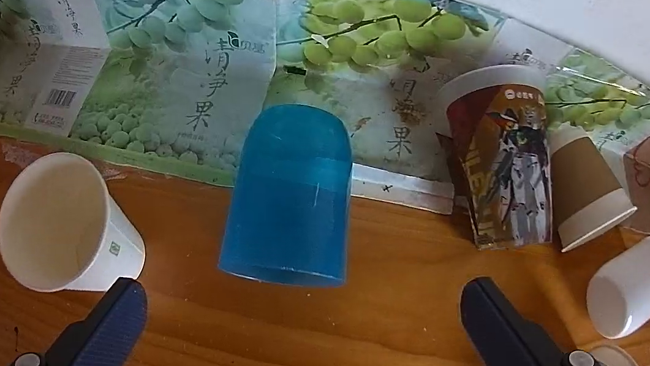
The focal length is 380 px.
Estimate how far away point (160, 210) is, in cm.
25.1
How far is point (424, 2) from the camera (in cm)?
21.5
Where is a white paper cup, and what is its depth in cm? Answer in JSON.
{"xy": [62, 235], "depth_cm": 17.2}
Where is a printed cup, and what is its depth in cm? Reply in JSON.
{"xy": [491, 119], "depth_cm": 21.7}
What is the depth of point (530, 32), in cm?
21.0
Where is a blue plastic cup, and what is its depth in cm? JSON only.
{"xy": [287, 216], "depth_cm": 19.6}
